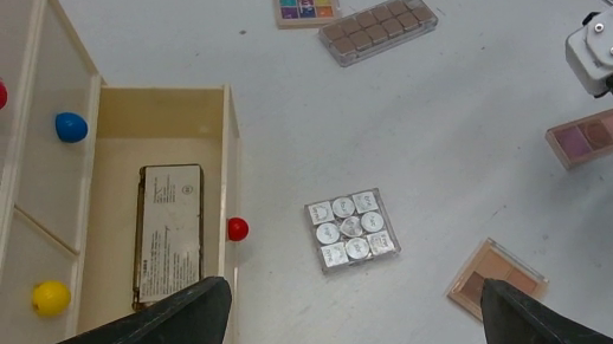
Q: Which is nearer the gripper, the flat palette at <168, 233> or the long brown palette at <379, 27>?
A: the flat palette
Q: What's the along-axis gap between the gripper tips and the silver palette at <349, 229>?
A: about 18 centimetres
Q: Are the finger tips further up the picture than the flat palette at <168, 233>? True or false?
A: false
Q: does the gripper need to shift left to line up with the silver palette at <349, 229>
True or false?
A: true
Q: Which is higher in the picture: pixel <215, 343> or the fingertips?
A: the fingertips
